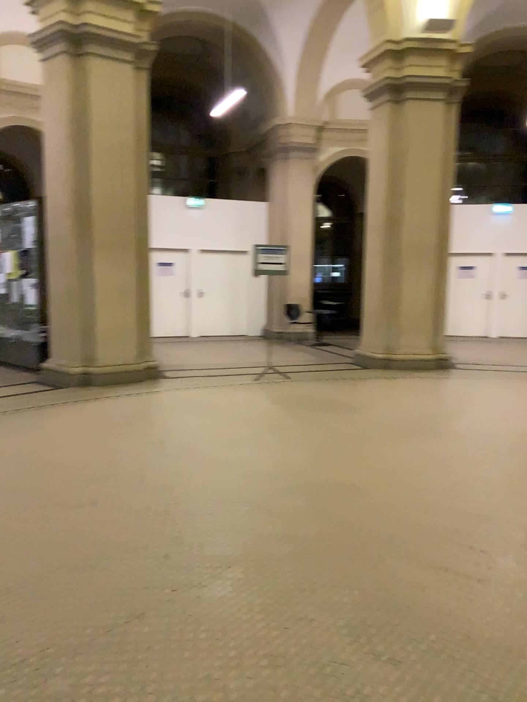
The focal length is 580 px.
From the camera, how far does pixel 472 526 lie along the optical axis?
3277 millimetres

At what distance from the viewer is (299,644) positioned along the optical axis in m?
2.19

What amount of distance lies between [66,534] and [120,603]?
774 millimetres

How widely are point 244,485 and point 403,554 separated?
1.24 meters

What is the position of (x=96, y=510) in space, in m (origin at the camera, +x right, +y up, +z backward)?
(-0.97, -0.97, -3.38)

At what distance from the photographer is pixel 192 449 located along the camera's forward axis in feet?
15.1

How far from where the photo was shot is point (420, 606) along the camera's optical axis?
246 centimetres

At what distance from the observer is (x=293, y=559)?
9.28 ft

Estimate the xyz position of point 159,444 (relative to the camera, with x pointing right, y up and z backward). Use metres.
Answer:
(-0.83, -0.82, -4.70)

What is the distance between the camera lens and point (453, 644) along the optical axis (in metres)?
2.22

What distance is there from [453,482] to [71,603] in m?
2.60

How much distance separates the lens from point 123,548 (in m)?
2.92

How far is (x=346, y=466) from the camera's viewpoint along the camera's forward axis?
14.0 feet

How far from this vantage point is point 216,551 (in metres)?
2.90

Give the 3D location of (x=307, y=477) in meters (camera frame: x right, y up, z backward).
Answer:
(0.31, -0.92, -4.01)

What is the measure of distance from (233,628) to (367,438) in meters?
2.86
